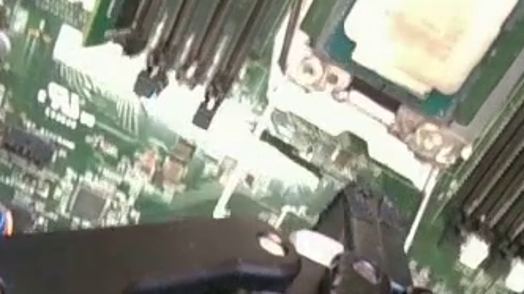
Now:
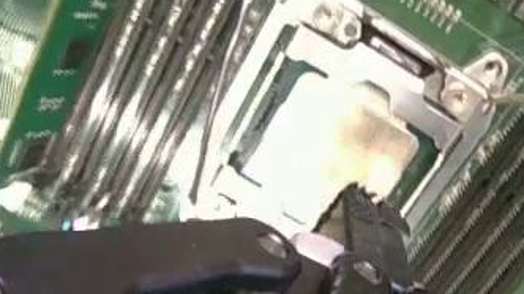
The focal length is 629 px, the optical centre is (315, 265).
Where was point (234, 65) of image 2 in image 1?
out of view
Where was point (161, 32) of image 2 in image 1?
out of view
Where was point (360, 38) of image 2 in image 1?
out of view
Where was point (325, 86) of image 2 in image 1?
out of view
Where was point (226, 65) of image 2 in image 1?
out of view
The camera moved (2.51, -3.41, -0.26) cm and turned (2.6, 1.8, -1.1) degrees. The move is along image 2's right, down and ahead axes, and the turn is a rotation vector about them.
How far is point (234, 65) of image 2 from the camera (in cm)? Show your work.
Same point in image 1: out of view, so can't triangulate
Depth by eye ≈ 19.1 cm
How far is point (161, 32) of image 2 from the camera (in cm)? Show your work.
Same point in image 1: out of view, so can't triangulate
Depth by eye ≈ 18.6 cm
